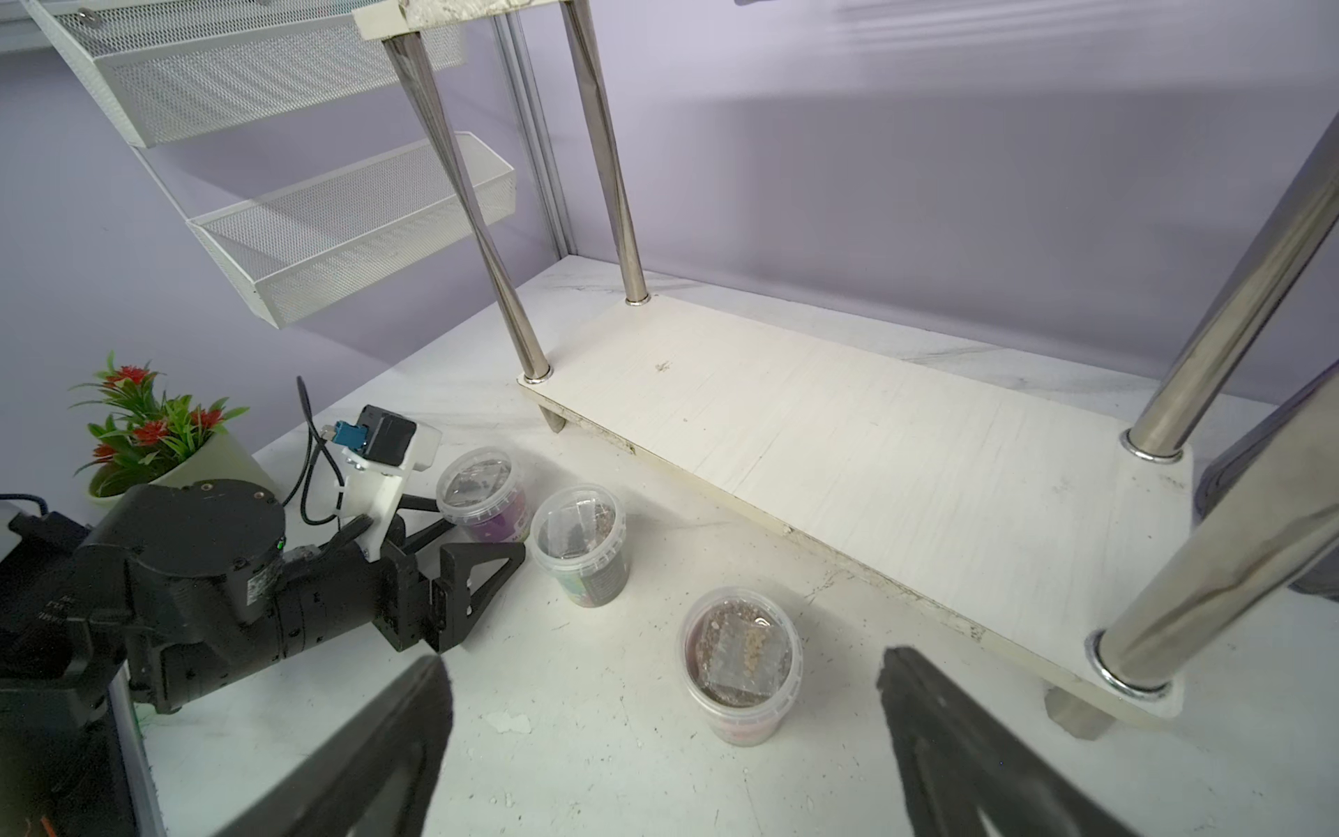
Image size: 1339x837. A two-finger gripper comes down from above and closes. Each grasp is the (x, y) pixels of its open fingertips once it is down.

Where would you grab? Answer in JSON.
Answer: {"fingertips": [[666, 680], [816, 672]]}

